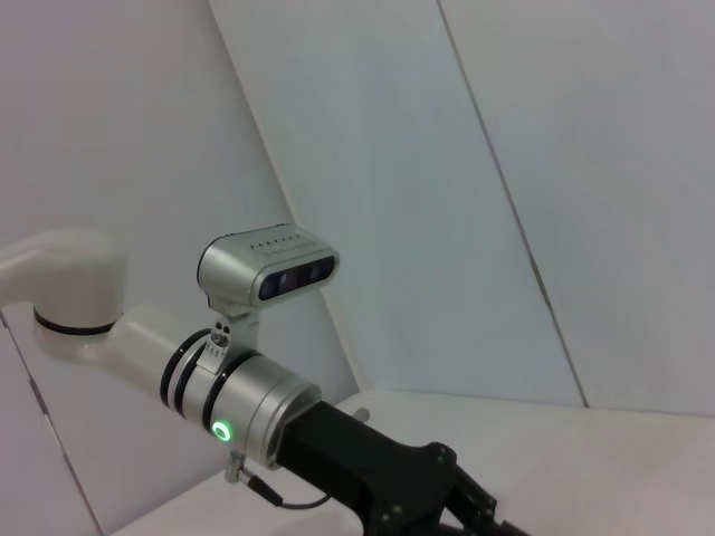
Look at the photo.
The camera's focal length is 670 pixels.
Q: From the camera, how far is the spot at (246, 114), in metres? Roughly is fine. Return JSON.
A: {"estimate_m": 0.95}
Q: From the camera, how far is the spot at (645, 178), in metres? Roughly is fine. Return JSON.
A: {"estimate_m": 0.54}
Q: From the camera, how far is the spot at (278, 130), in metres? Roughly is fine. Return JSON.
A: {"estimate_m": 0.92}
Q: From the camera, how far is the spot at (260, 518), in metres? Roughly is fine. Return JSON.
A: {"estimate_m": 0.69}
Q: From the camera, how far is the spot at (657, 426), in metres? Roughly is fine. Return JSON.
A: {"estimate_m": 0.60}
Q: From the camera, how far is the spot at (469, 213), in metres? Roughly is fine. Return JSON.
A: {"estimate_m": 0.70}
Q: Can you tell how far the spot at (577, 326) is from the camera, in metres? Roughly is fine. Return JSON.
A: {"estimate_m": 0.65}
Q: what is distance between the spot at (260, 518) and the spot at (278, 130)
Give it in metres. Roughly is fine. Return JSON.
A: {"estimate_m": 0.50}
